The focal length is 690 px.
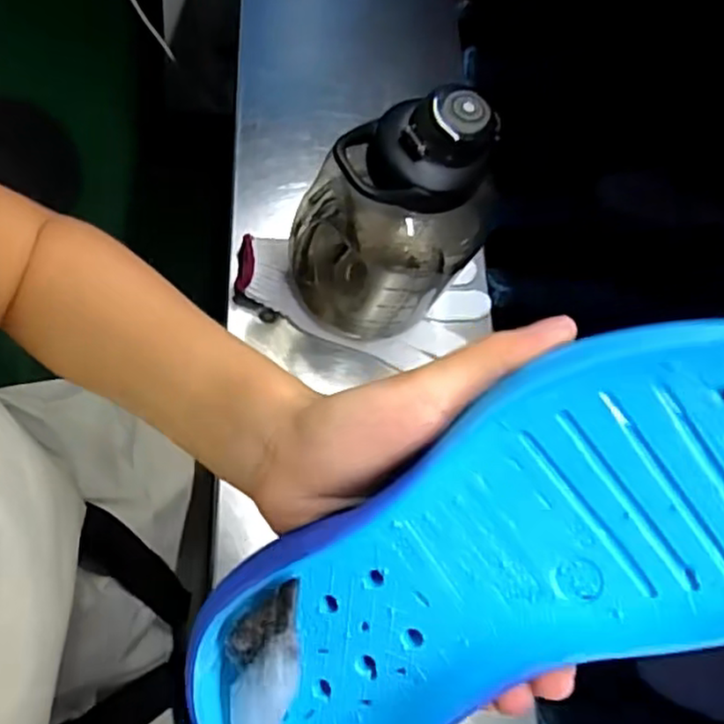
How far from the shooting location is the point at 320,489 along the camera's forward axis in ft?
0.816

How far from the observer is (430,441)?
23.6 centimetres

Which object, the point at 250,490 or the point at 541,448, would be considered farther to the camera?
the point at 250,490

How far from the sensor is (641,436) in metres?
0.227

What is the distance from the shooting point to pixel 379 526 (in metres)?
0.239

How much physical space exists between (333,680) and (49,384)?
0.407m

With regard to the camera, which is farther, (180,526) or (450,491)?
(180,526)

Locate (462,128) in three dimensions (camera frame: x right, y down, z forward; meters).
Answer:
(0.058, -0.143, 0.433)

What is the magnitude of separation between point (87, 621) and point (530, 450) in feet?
1.018

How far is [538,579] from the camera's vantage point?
0.778 ft

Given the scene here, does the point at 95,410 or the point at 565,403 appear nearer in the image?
the point at 565,403

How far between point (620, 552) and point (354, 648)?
9.1cm

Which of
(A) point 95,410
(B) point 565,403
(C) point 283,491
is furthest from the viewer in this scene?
(A) point 95,410

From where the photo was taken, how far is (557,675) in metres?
0.229

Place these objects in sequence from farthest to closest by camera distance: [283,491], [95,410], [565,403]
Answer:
[95,410] > [283,491] > [565,403]

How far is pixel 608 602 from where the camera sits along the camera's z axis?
0.233 meters

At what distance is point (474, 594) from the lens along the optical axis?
23.9 cm

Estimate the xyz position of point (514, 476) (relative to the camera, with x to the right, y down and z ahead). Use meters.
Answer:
(0.046, 0.036, 0.237)

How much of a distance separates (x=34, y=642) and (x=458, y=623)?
19.2cm

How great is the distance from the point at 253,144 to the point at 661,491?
0.546 meters

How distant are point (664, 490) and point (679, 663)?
18.16 inches

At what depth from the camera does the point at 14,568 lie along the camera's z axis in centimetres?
27.1

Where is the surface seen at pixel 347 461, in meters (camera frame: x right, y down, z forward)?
(-0.007, 0.034, 0.241)
